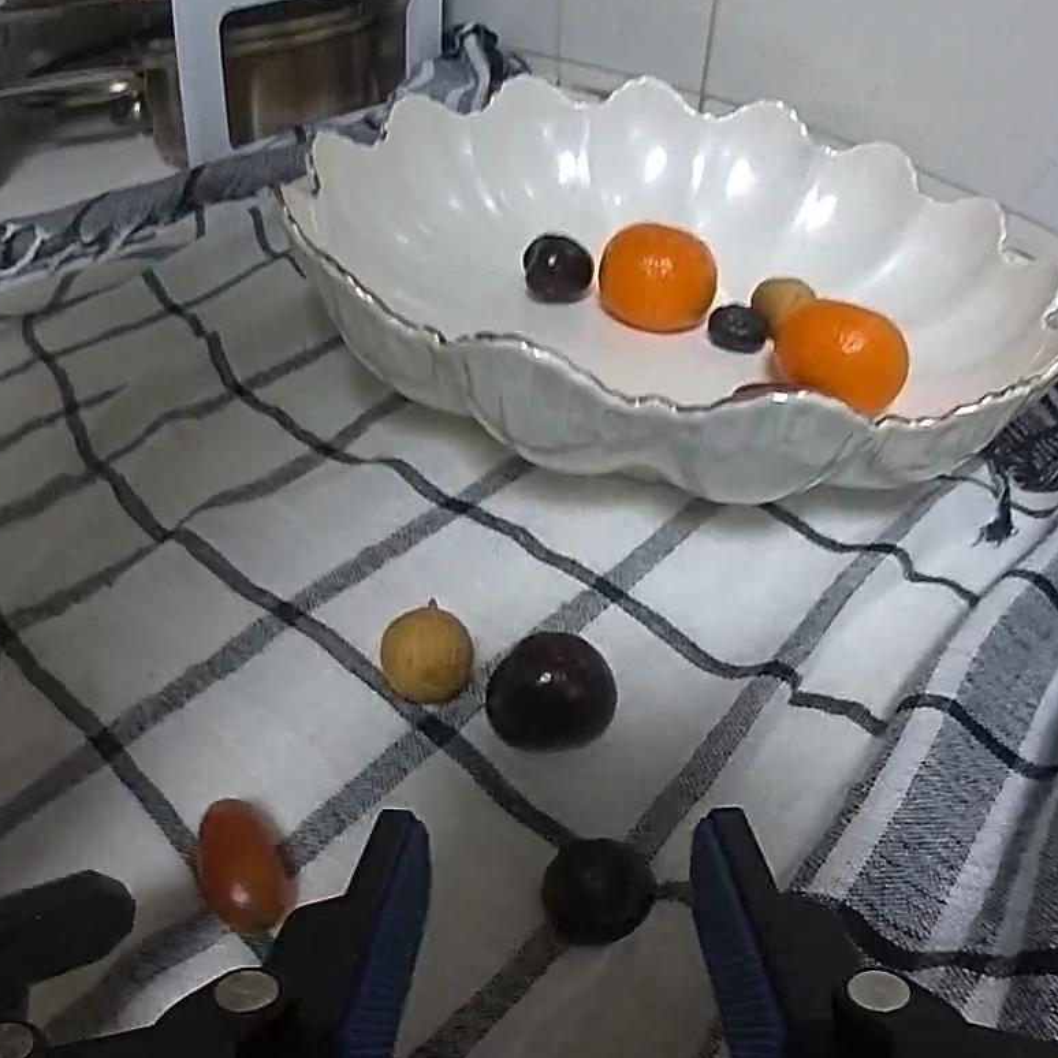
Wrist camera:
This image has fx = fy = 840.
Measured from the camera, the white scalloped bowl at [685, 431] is 0.19 m away.
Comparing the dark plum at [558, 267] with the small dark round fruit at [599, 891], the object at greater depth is the dark plum.
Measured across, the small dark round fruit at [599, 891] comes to 0.02 m.
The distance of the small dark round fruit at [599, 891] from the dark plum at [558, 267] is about 0.23 m.
